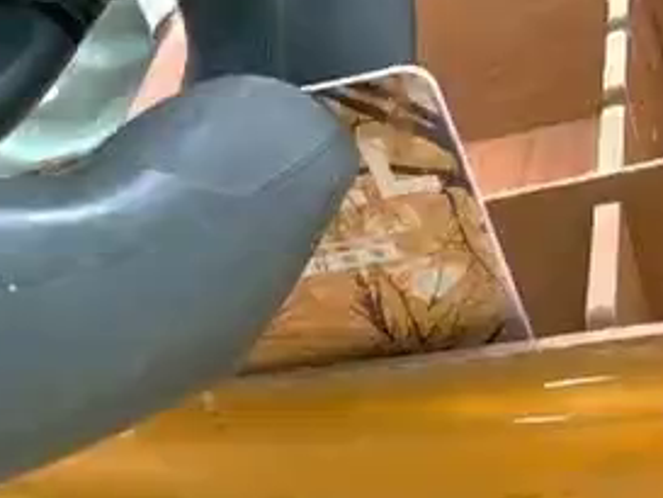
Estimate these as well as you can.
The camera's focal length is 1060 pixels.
### is pixel (501,112) behind pixel (435,212) depth-wise
Yes.

### What's the range from the camera to pixel (511,331)? Reply in plain English.
Pixel (511,331) sits about 125 millimeters away.

### How far is it from pixel (428,270) over to pixel (501,112)? Reply in plain English.
My estimate is 158 millimeters.

### Give me the depth of pixel (428,270). Reply in plain English.
Approximately 121 millimeters.

### From this vantage point, how far off is pixel (377,438)? Reply in plain English.
Looks like 129 millimeters.

### How far is pixel (472,389) from me, looking through this camera? Reply in plain English.
About 123 millimeters from the camera.

